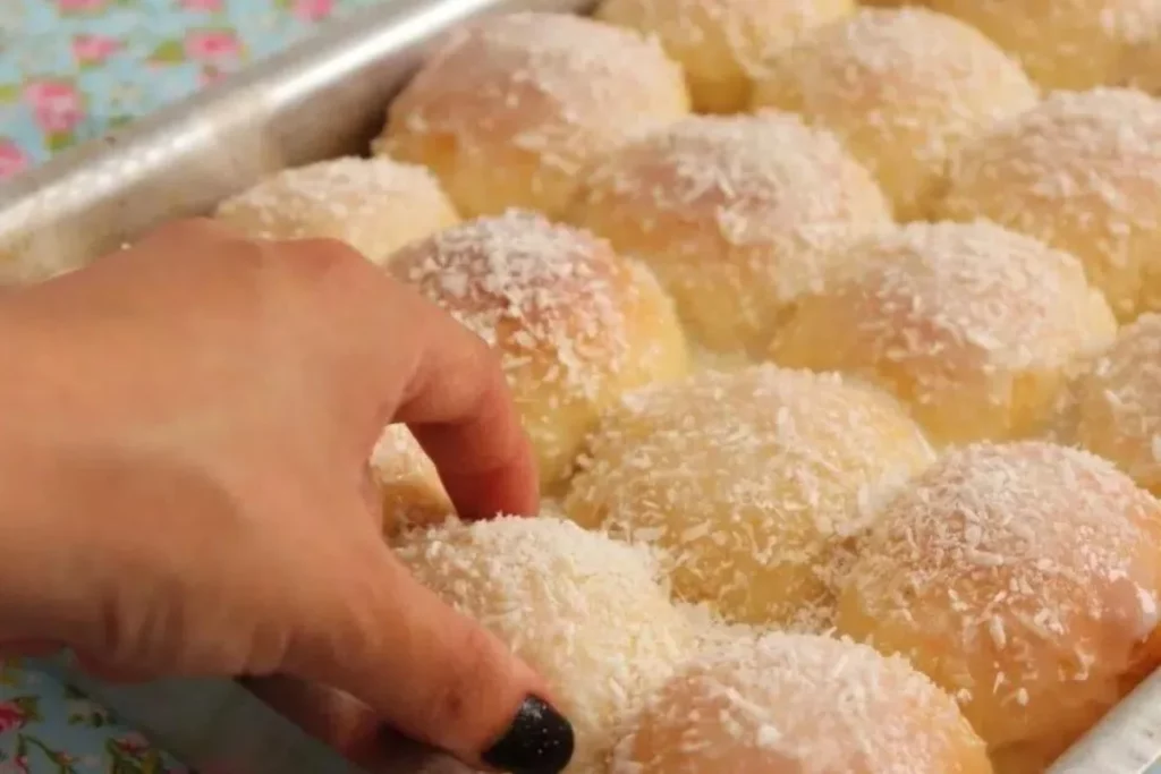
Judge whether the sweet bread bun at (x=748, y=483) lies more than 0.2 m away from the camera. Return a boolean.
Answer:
true
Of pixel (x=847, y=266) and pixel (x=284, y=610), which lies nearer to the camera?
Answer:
pixel (x=284, y=610)
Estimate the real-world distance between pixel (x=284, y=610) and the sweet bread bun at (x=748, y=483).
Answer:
0.131 m
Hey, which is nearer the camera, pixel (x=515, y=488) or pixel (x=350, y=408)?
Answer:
pixel (x=350, y=408)
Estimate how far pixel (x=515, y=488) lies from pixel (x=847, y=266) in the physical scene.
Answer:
0.106 m
